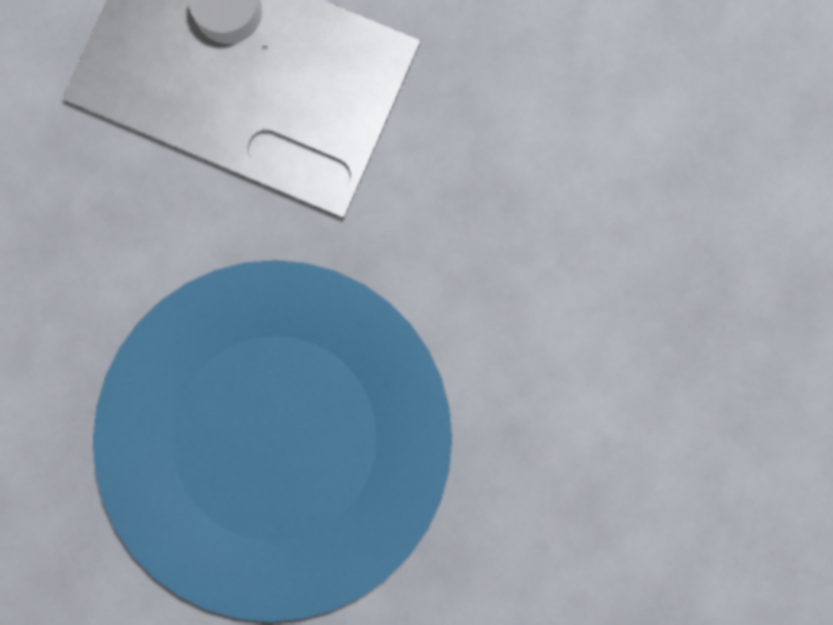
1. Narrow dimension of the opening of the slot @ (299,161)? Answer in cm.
about 2.6 centimetres
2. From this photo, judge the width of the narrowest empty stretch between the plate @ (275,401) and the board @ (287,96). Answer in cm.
about 3.8 centimetres
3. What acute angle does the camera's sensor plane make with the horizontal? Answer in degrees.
about 5 degrees
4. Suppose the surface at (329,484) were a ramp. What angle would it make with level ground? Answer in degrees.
about 0 degrees
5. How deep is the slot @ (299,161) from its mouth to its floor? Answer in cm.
about 0.8 centimetres
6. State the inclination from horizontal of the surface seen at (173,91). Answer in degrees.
about 0 degrees
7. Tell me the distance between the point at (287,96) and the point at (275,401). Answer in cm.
about 20.9 centimetres
